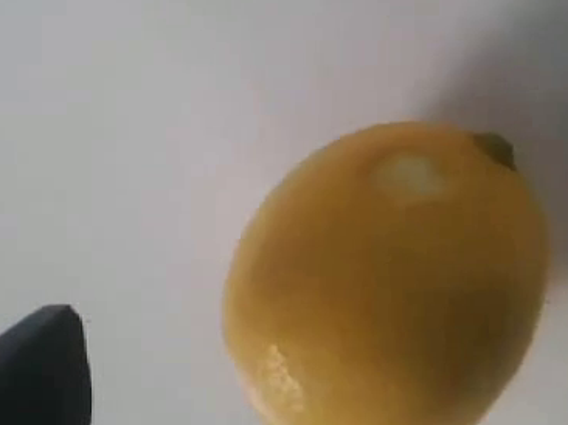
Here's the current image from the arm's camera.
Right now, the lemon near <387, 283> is 1.3 cm from the gripper tips.
